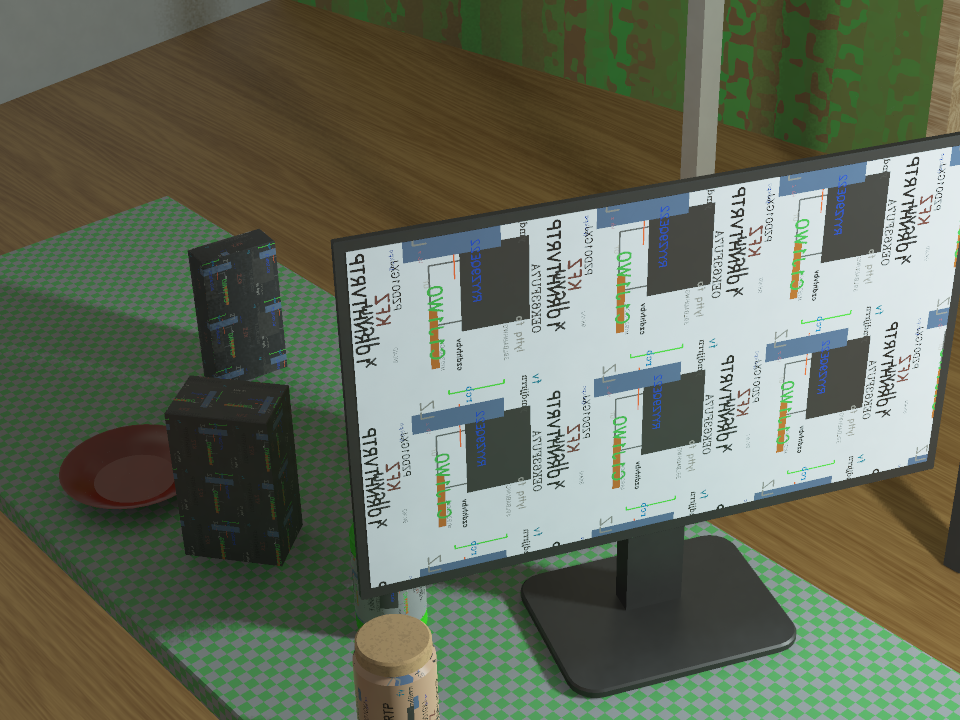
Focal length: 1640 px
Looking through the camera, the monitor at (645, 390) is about 1.4 metres away.
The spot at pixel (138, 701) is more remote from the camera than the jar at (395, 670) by 1.4 metres.
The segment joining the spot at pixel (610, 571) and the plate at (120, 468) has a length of 0.5 metres.
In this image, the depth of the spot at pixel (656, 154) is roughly 4.4 metres.
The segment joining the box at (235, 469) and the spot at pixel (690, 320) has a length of 0.5 metres.
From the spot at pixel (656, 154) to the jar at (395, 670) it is 3.3 metres.
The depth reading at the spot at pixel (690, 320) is 1.4 metres.
